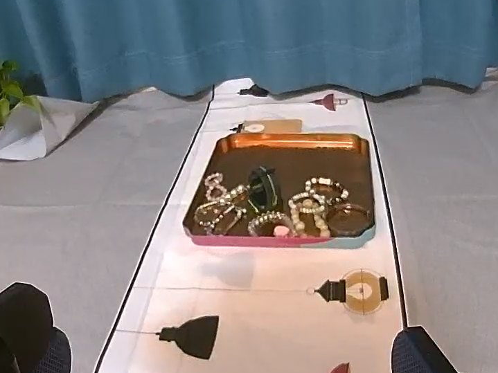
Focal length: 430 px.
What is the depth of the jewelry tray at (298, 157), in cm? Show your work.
Physical size ~ 26.0 cm
Opposite edges: (196, 190), (372, 190)
Apparent size = 372 - 196 = 176 px
Depth = focal length * physical size / apparent size = 430 * 26.0 / 176 = 63.5 cm
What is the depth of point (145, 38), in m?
0.867
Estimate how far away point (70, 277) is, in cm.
54.7
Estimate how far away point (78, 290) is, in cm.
52.7
